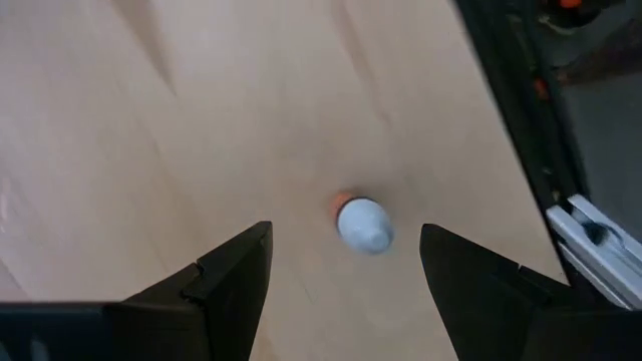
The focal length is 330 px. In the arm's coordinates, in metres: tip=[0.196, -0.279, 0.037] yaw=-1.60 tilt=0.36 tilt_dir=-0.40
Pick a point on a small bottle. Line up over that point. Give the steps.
Small bottle: at (364, 225)
Where the gripper would land: (353, 239)
Offset right in the image ≈ 0.002 m
Offset up in the image ≈ 0.006 m
Image right, in the arm's axes = (cos(yaw), sin(yaw)) = (cos(-1.60), sin(-1.60)) = (-0.029, -1.000)
Image up, in the arm's axes = (-sin(yaw), cos(yaw)) = (1.000, -0.029)
Move = offset right × image right + offset up × image up = 0.002 × (-0.029, -1.000) + 0.006 × (1.000, -0.029) = (0.006, -0.002) m
Target = tip + move = (0.196, -0.279) + (0.006, -0.002) = (0.202, -0.281) m
Length of the move = √(0.006² + (-0.002)²) = 0.006 m
Lined up to begin with (within 0.02 m)? 0.006 < 0.02, so yes
